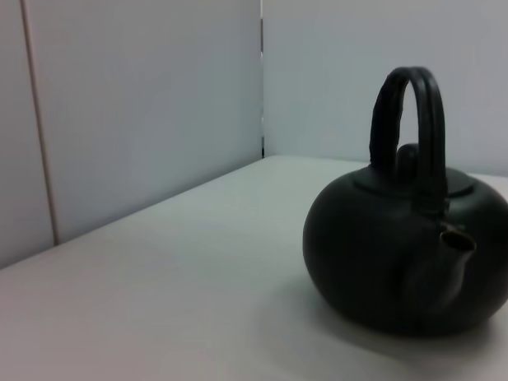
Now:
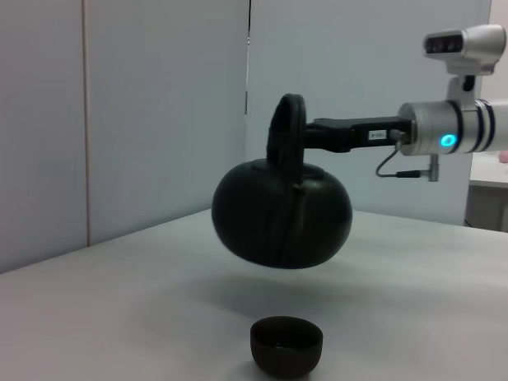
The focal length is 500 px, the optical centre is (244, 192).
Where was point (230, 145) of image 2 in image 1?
[243, 94]
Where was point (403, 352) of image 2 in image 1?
out of view
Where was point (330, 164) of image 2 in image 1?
hidden
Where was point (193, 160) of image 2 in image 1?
[195, 116]
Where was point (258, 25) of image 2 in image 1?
out of view
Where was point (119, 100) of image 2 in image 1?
[81, 39]
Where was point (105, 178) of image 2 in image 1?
[71, 150]
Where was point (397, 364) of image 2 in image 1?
out of view
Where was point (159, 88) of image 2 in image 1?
[139, 20]
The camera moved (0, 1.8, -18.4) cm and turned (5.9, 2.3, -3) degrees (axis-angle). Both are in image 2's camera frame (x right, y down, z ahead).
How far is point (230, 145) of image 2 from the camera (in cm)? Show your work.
Match in image 1: (243, 94)
Lens distortion: small
With the camera's turn undone = (243, 94) rotated by (-5.9, -2.3, 3) degrees = (227, 146)
Shift in x = 227 − 230 = -3 px, too small to triangulate
Depth by eye ≈ 92.0 cm
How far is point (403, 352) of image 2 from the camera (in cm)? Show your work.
Match in image 1: out of view, so can't triangulate
Depth by eye ≈ 39.3 cm
